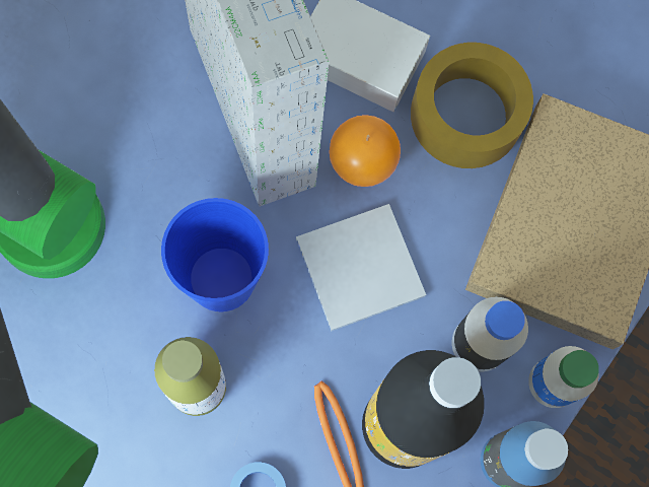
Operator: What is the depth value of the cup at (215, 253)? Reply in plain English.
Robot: The cup at (215, 253) is at a depth of 101.6 centimetres.
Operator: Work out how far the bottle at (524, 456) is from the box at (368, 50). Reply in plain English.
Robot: The straight-line distance between the bottle at (524, 456) and the box at (368, 50) is 40.5 centimetres.
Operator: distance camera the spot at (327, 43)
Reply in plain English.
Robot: From where the picture was taken, the spot at (327, 43) is about 103.6 centimetres away.
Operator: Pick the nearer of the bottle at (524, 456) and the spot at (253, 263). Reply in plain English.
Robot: Of the bottle at (524, 456) and the spot at (253, 263), the camera is closer to the bottle at (524, 456).
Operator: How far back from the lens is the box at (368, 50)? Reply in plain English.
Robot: From the viewpoint of this photo, the box at (368, 50) is 103.6 centimetres away.
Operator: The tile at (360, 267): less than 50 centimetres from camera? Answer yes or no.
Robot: no
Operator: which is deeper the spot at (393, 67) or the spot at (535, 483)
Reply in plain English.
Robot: Given the spot at (393, 67) and the spot at (535, 483), the farther one from the lens is the spot at (393, 67).
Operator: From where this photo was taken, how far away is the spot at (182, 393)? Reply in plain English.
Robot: The camera sees the spot at (182, 393) at a depth of 86.4 centimetres.
